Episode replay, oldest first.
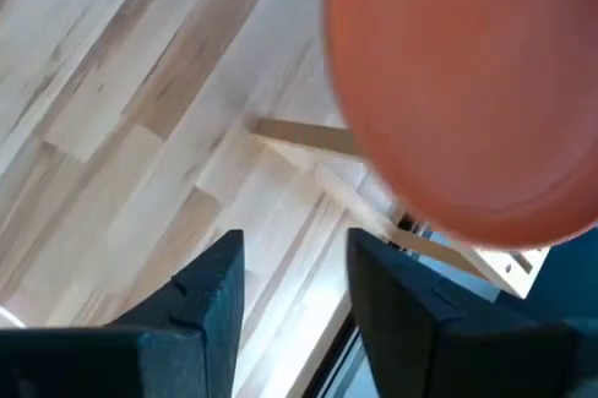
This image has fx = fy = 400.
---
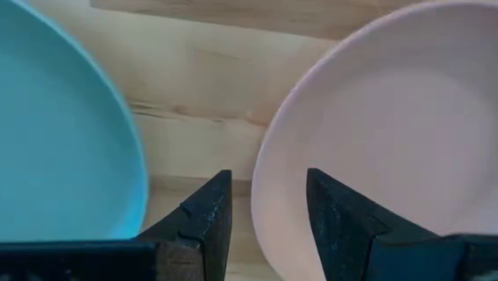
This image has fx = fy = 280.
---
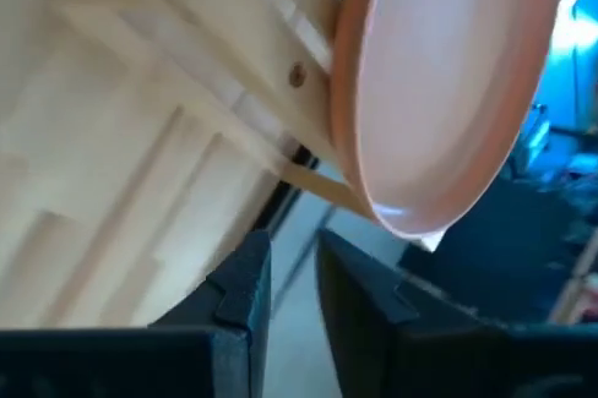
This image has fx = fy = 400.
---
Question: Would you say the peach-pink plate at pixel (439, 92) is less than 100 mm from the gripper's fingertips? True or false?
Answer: False

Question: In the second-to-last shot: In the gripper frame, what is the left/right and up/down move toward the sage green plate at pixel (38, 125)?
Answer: Jog 120 mm to the left and 7 mm up.

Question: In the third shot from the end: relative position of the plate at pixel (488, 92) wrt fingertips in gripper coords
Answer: About 92 mm to the right, 29 mm up and 86 mm forward.

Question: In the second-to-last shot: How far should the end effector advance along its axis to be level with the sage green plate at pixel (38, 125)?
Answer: 44 mm from the fingertips.

